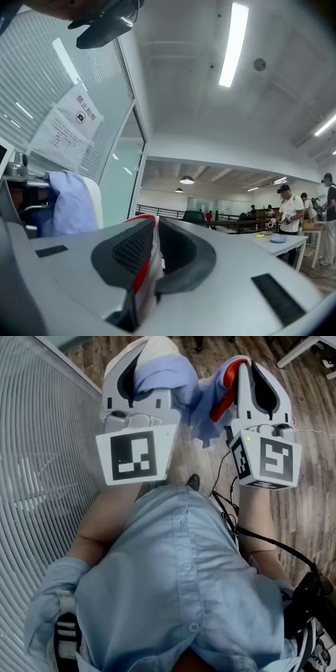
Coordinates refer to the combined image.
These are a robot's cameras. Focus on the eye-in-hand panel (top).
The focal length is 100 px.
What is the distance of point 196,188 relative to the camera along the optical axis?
288.19 inches

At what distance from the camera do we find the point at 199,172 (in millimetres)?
6421

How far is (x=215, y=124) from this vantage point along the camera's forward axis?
239.5 centimetres

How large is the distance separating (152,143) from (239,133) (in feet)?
7.522

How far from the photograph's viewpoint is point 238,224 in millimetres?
1594

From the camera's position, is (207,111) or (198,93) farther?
(207,111)

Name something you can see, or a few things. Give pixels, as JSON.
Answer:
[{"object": "blue cloth", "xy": [71, 200]}]

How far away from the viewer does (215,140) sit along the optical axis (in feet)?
7.168

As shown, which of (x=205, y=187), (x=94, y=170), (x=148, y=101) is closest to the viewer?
(x=94, y=170)

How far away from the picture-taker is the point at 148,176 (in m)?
7.683

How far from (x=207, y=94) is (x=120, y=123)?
232.8 centimetres

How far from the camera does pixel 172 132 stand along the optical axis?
89.79 inches

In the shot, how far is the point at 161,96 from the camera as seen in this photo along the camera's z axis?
2174 millimetres

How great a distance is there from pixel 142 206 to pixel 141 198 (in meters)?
0.561

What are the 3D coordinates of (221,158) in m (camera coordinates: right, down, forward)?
(1.146, -0.204, 2.001)

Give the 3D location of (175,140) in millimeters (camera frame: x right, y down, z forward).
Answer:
(175, -629, 2188)

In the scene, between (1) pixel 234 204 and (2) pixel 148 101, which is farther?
(1) pixel 234 204

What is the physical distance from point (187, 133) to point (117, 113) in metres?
1.750
